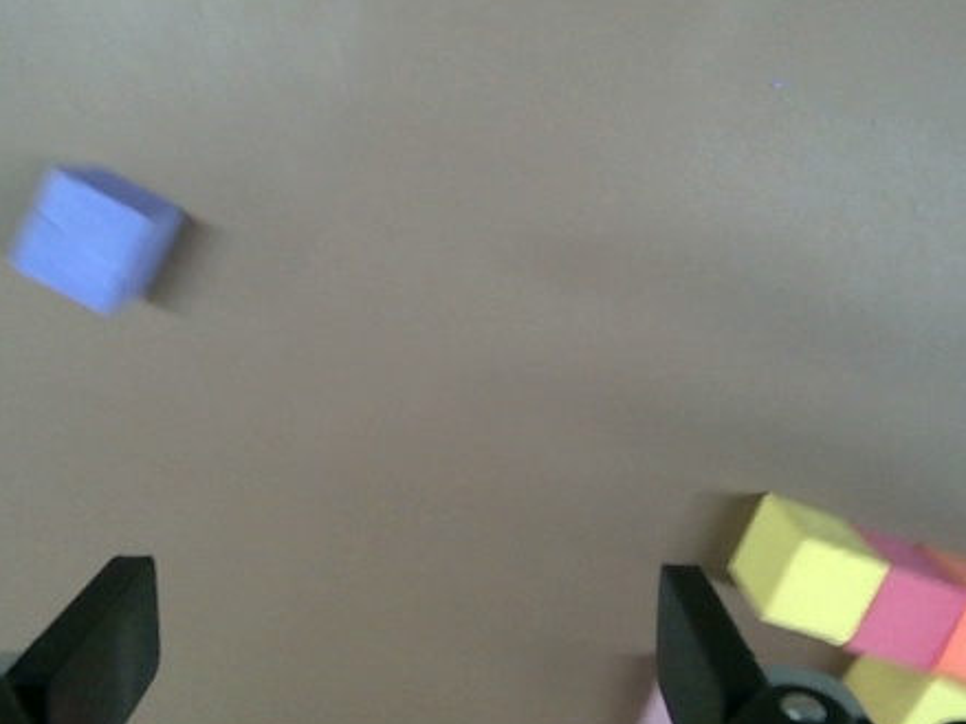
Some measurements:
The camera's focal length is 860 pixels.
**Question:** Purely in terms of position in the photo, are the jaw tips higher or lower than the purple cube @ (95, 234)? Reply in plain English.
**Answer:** In the photo, the jaw tips appear lower than the purple cube @ (95, 234).

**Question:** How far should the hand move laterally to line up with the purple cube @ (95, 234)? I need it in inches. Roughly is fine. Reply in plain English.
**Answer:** Lining my fingers up with the purple cube @ (95, 234) takes a sideways move of 8 in left.

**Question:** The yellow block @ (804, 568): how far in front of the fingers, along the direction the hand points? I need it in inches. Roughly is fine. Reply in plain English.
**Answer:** Along where the gripper points, the separation between its tips and the yellow block @ (804, 568) is 13 in.

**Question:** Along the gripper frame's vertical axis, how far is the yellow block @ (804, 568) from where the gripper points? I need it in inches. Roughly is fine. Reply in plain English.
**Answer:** The gripper's vertical error to the yellow block @ (804, 568), expressed in its own frame, is 5 in down.

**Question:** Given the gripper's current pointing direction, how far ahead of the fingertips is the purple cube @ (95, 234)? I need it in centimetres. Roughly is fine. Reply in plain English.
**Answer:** In the pointing direction, the distance still to close between the jaws and the purple cube @ (95, 234) is 31 cm.

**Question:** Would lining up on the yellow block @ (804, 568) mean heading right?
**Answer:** yes

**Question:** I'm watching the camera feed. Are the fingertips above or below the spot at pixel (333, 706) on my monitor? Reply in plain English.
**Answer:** The fingertips appear above the spot at pixel (333, 706) in the picture.

